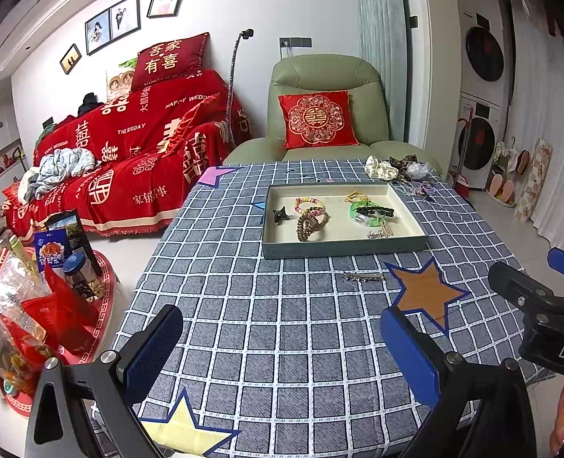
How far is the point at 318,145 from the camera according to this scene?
47.13 inches

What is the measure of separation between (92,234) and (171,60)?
1504 mm

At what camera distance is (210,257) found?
1.305 ft

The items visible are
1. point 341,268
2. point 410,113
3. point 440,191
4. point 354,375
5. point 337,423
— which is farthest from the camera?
point 410,113

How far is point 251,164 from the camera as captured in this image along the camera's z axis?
2.454 feet

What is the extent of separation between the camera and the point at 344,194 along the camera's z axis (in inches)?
21.08

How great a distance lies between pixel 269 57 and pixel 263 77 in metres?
0.18

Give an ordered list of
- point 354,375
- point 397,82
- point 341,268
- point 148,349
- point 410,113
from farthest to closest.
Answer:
point 410,113
point 397,82
point 341,268
point 354,375
point 148,349

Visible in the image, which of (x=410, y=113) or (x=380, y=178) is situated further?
(x=410, y=113)

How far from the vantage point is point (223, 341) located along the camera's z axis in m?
0.27

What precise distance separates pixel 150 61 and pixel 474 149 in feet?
8.93

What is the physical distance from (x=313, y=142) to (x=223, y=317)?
1.10 meters

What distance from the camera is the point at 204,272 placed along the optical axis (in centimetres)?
36.6

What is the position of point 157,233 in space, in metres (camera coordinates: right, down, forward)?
(-0.828, 0.023, 1.417)

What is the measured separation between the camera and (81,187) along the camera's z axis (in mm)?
1168

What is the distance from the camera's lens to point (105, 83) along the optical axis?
4.581 feet

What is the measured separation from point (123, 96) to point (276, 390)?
7.317 ft

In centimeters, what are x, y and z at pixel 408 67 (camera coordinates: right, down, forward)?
(81.6, -105.6, 110.3)

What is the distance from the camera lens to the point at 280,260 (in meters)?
0.38

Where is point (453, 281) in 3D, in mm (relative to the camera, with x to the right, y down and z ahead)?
(283, 84, 308)

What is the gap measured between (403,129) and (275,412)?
5.412 ft

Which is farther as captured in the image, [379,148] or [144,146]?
[144,146]

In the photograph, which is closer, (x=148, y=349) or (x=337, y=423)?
(x=148, y=349)
